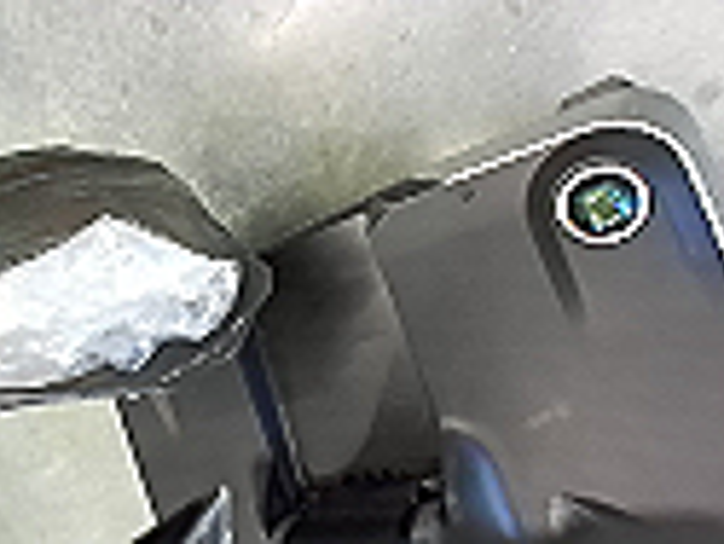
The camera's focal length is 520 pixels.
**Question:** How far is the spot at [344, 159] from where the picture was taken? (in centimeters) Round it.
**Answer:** The camera is 73 centimeters from the spot at [344, 159].

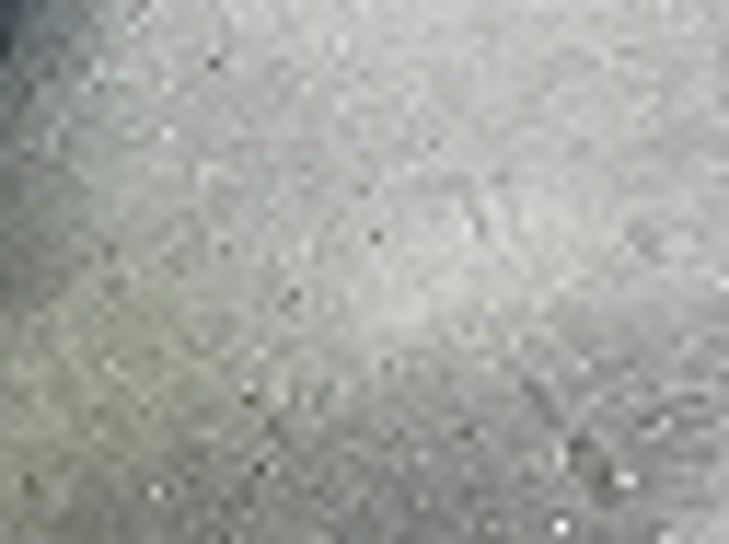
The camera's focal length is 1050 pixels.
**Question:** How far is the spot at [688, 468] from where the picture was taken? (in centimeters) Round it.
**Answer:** The camera is 35 centimeters from the spot at [688, 468].

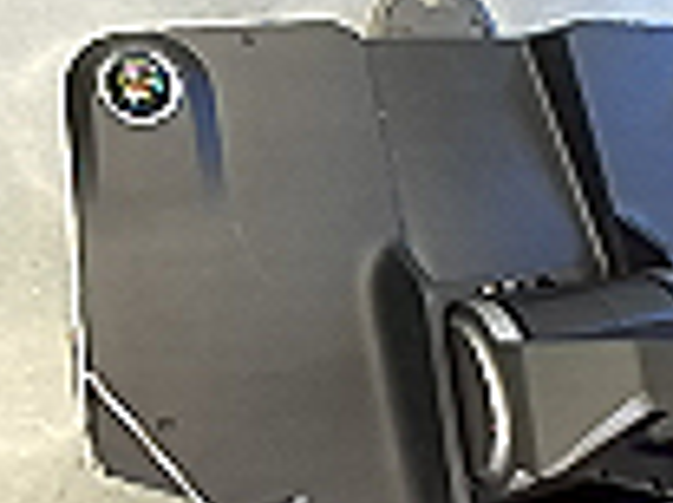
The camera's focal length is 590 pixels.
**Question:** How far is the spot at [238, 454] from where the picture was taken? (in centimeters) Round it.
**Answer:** The camera is 39 centimeters from the spot at [238, 454].

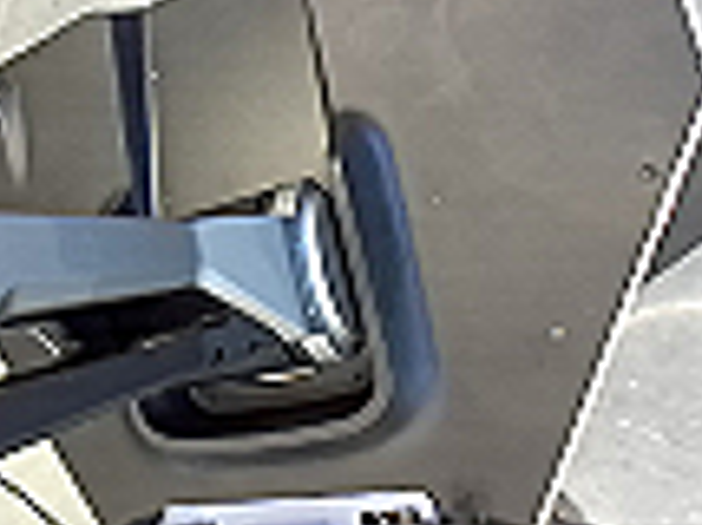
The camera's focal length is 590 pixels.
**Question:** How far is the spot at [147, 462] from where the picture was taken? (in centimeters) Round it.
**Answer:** The camera is 47 centimeters from the spot at [147, 462].

